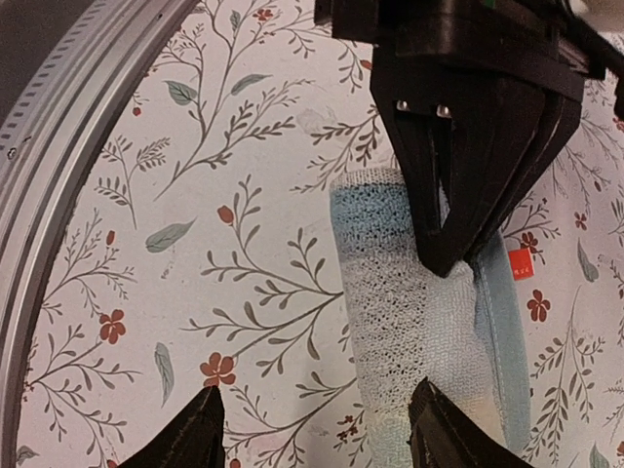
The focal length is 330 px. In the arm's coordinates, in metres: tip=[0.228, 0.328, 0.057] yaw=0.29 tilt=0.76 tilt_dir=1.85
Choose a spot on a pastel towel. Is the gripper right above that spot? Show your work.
Pastel towel: pixel (410, 316)
Where the gripper would land: (317, 382)
Gap right in the image: about 0.034 m
Gap up in the image: about 0.026 m
Image right, in the arm's axes = (cos(yaw), sin(yaw)) = (cos(0.29), sin(0.29)) = (0.958, 0.286)
Image up, in the arm's axes = (-sin(yaw), cos(yaw)) = (-0.286, 0.958)
Move = gap right * image right + gap up * image up = 0.034 * (0.958, 0.286) + 0.026 * (-0.286, 0.958) = (0.025, 0.035) m
Target = tip + move = (0.228, 0.328) + (0.025, 0.035) = (0.253, 0.363) m
Distance to move = sqrt(0.025^2 + 0.035^2) = 0.043 m
Lined up (within 0.02 m)? 0.043 >= 0.02, so no
